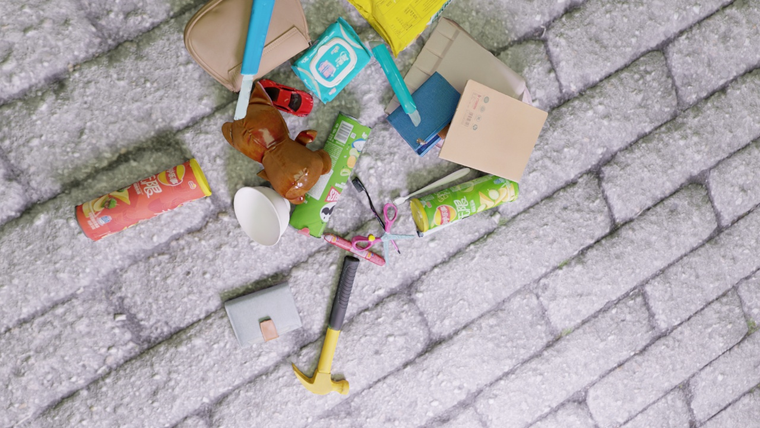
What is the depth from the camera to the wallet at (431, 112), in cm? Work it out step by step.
Opposite edges: (402, 137), (455, 89)
True size across the line of sight ≈ 13.5 cm
Size in pixels = √((455 − 402)² + (137 − 89)²) = 72 px
Focal length ≈ 540 px
Distance from the camera = focal length × true size / size in pixels = 540 × 13.5 / 72 = 101.2 cm
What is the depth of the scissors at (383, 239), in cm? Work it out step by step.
Opposite edges: (395, 205), (351, 250)
True size across the line of sight ≈ 12.7 cm
Size in pixels = √((395 − 351)² + (250 − 205)²) = 63 px
Distance from the camera = focal length × true size / size in pixels = 540 × 12.7 / 63 = 108.9 cm
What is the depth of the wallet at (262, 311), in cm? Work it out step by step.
Opposite edges: (231, 326), (295, 304)
True size across the line of sight ≈ 13.3 cm
Size in pixels = √((295 − 231)² + (326 − 304)²) = 68 px
Distance from the camera = focal length × true size / size in pixels = 540 × 13.3 / 68 = 105.6 cm
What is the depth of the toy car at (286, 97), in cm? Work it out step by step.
Opposite edges: (258, 82), (313, 100)
True size across the line of sight ≈ 10.5 cm
Size in pixels = √((313 − 258)² + (100 − 82)²) = 58 px
Distance from the camera = focal length × true size / size in pixels = 540 × 10.5 / 58 = 97.8 cm
